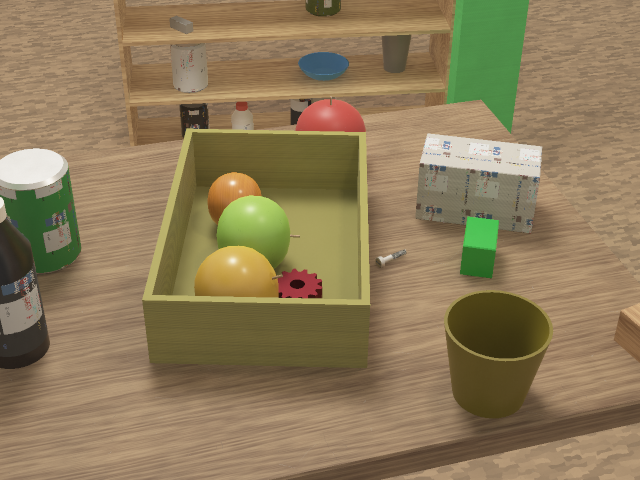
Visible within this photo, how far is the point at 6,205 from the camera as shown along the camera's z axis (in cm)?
99.2

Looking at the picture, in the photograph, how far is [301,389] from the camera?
910mm

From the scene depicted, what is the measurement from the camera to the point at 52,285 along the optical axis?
1.03 m

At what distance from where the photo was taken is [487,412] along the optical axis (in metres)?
0.88

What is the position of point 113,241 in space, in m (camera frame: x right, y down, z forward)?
(-0.221, 0.002, 1.088)

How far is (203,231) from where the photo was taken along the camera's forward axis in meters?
1.10

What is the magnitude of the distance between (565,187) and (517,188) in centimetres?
148.4

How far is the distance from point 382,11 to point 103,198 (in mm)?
1539

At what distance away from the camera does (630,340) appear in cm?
94.5

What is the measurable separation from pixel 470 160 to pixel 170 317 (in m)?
0.38

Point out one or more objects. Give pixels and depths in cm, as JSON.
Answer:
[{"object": "box", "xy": [478, 181], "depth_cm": 108.1}, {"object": "cup", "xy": [495, 337], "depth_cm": 91.6}]

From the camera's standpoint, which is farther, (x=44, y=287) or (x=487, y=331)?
(x=44, y=287)

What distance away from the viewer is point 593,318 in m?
0.99

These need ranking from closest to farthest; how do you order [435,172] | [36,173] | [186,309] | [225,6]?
[186,309], [36,173], [435,172], [225,6]

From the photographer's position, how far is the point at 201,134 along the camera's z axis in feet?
3.71

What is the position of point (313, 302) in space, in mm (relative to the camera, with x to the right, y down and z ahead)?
(-6, 55, 891)

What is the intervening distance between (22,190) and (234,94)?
1.58 m

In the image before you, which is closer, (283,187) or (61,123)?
(283,187)
